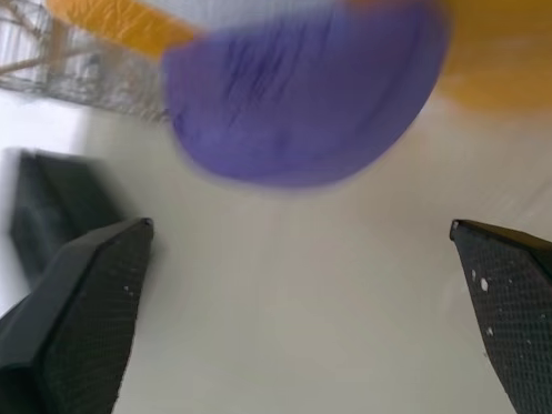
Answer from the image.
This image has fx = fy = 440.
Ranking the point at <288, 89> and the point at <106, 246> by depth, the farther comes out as the point at <288, 89>.
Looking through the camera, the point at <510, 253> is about 8.0 centimeters away.
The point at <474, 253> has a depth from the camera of 9.4 centimeters.
